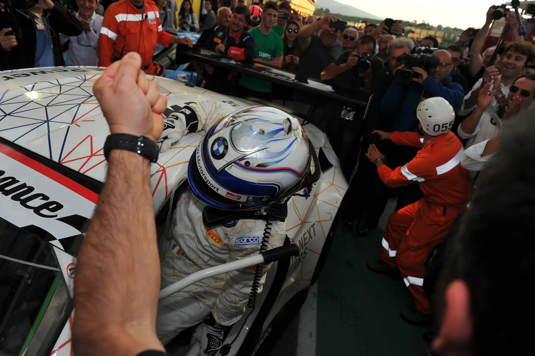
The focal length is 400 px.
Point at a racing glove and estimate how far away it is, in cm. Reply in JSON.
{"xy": [177, 127], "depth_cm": 118.8}
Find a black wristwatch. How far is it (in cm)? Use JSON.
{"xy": [131, 145], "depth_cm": 57.4}
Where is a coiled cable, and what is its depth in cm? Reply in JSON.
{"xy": [259, 267], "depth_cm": 95.1}
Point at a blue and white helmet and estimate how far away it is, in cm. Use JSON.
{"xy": [252, 160], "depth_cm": 96.5}
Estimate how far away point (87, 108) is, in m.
1.165
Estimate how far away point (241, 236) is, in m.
1.000
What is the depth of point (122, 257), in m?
0.527
